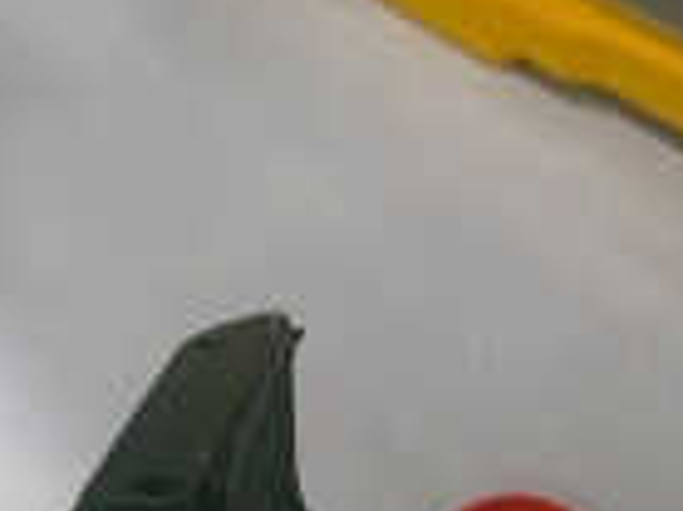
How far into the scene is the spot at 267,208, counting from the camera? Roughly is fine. Its depth is about 0.25 m.
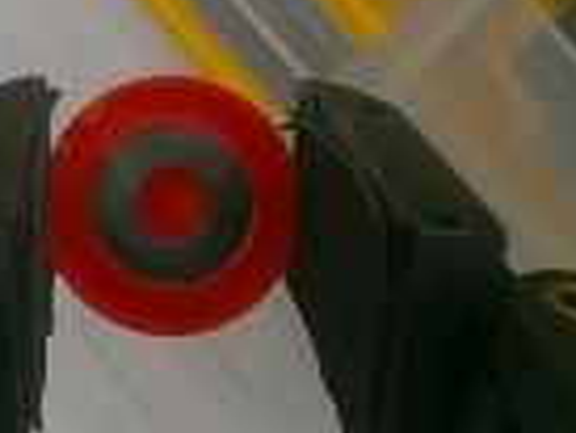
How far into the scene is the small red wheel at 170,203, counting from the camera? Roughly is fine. Its depth is about 0.09 m.
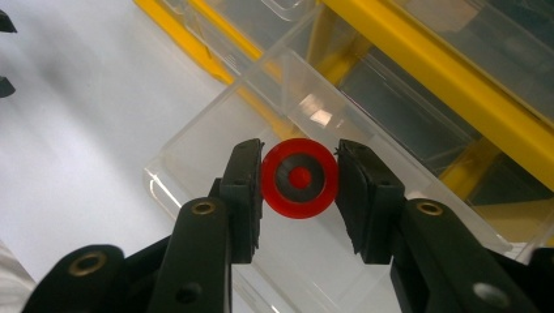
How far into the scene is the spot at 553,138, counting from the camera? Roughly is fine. Its depth is about 0.09 m.
